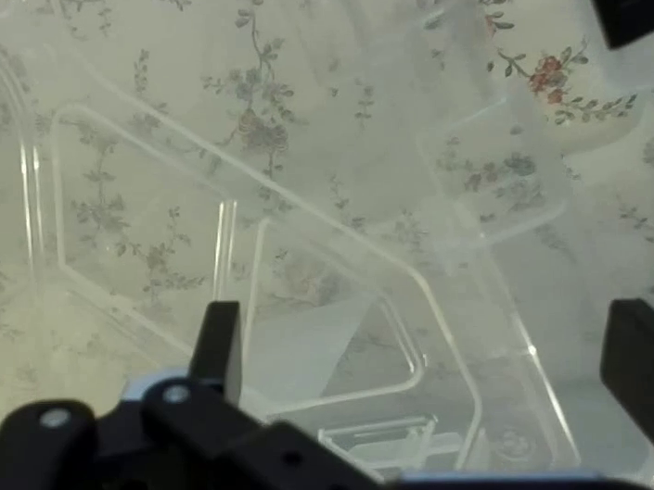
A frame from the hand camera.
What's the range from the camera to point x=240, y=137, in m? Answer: Roughly 0.525 m
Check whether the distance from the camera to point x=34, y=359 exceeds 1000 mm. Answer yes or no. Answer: No
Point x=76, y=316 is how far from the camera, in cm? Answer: Roughly 66.8 cm
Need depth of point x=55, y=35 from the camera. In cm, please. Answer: Roughly 54.6 cm
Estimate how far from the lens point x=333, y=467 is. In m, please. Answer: Roughly 0.089 m
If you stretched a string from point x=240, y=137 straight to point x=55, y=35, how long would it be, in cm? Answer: Roughly 18.0 cm
